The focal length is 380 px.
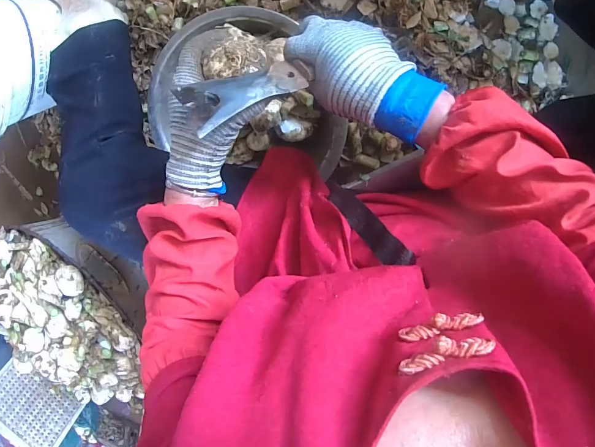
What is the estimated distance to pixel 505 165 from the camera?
0.817ft

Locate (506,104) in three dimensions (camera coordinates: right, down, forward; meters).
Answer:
(0.165, -0.089, 0.253)

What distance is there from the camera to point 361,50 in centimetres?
29.5

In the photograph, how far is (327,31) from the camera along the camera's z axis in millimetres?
303

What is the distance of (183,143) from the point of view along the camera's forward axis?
316mm

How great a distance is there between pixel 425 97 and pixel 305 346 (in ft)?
0.697

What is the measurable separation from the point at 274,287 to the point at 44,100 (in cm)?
57.5

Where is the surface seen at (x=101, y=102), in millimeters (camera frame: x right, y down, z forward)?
(-282, -160, 464)

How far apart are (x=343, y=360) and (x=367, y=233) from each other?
0.136 meters

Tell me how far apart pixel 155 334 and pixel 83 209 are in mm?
217

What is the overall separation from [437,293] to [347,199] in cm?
14.1

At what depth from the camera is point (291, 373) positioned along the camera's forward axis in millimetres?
205

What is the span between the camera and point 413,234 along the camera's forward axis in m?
0.303

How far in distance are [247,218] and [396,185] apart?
0.185 m

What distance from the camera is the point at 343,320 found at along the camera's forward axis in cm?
23.0

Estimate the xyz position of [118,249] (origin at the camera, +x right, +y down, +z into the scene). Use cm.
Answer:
(-23.4, 4.0, 45.4)

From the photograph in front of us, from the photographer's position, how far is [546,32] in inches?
18.30

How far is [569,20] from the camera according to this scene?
328 millimetres
